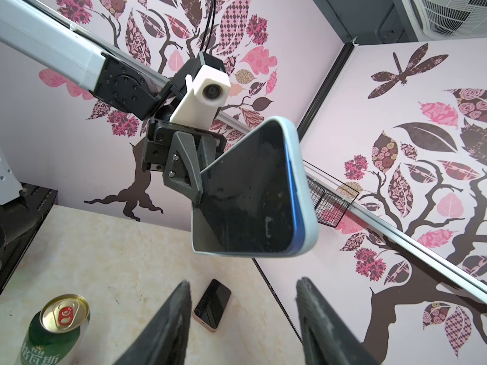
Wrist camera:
Sideways, where's the can compared to the fingertips? left 0.243m
In the eye-in-hand camera, how far vertically is the can from the gripper's approach line? down 0.194m
Report the distance the can lies ahead of the fingertips along the gripper's heading. around 0.091m
